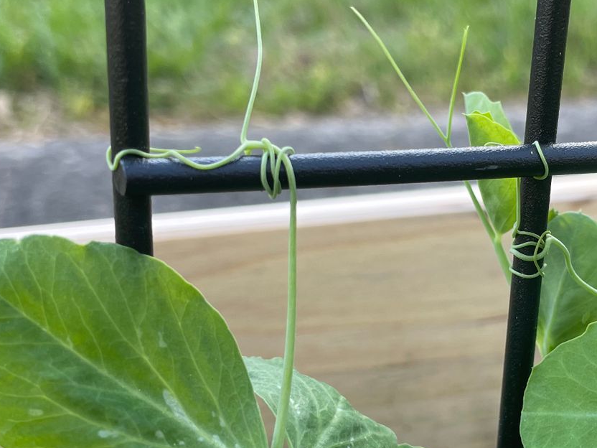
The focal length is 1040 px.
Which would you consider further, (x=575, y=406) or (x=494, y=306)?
(x=494, y=306)

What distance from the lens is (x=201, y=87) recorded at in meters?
1.68

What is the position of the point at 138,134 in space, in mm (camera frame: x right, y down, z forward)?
(-53, -30, 365)

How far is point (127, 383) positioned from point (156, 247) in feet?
0.63

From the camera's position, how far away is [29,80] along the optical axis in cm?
171

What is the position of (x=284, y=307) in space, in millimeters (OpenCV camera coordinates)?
(-7, 45, 562)

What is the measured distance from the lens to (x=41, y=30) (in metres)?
1.79

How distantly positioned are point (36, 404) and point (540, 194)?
0.62ft

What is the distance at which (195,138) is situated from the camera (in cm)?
157

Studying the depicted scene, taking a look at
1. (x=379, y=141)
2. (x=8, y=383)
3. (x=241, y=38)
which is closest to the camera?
(x=8, y=383)

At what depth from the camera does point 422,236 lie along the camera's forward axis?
0.57m

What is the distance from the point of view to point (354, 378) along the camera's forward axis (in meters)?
0.58

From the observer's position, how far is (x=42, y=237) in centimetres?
34

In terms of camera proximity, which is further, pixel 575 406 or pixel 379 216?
pixel 379 216

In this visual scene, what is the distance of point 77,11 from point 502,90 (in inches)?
30.9

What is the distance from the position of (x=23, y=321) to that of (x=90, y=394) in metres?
0.03

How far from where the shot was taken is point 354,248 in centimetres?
56

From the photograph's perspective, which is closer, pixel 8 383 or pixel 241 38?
pixel 8 383

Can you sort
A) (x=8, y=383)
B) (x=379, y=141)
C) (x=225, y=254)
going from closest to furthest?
(x=8, y=383)
(x=225, y=254)
(x=379, y=141)

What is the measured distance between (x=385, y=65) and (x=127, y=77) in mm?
1441

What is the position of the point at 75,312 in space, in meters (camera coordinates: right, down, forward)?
(-0.07, 0.03, 0.35)

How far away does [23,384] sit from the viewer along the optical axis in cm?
34

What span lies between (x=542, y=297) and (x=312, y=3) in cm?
167
